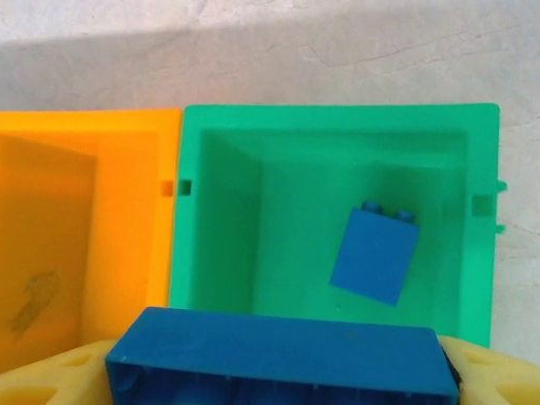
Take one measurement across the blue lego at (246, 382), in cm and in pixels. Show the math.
Actual span ≈ 6.4 cm
Endpoints: (110, 382), (456, 382)
Span in the image = 456 - 110 = 346 px
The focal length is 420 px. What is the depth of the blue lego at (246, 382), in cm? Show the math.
Depth = focal length * actual span / span in the image = 420 * 6.4 / 346 = 7.8 cm
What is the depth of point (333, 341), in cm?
8.0
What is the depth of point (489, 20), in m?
0.21
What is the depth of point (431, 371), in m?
0.07
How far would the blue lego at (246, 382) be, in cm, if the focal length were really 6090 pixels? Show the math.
Depth = focal length * actual span / span in the image = 6090 * 6.4 / 346 = 112.6 cm
